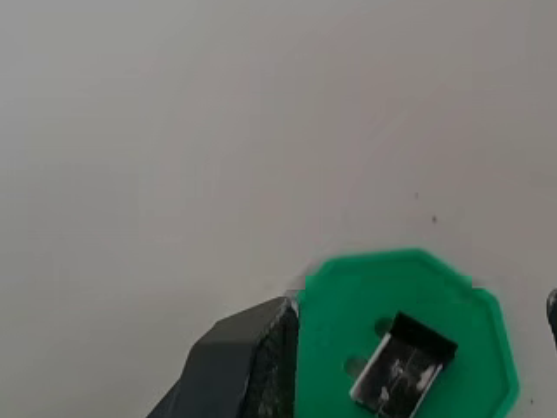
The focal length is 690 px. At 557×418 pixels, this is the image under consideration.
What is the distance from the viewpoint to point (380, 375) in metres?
0.122

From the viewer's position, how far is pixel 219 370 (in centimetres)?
7.2

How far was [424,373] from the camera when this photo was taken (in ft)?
0.400

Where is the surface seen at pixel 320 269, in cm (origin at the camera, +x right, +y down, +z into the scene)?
(0.9, 1.3, 13.9)

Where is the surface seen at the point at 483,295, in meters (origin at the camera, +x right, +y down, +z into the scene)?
(0.041, 0.018, 0.132)

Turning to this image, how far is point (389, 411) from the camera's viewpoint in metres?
0.118

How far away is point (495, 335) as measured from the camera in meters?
0.127

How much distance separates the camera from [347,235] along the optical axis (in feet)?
0.472

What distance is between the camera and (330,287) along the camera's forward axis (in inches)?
5.35

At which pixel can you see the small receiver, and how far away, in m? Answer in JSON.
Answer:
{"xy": [401, 366], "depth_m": 0.123}

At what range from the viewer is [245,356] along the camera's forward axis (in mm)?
73
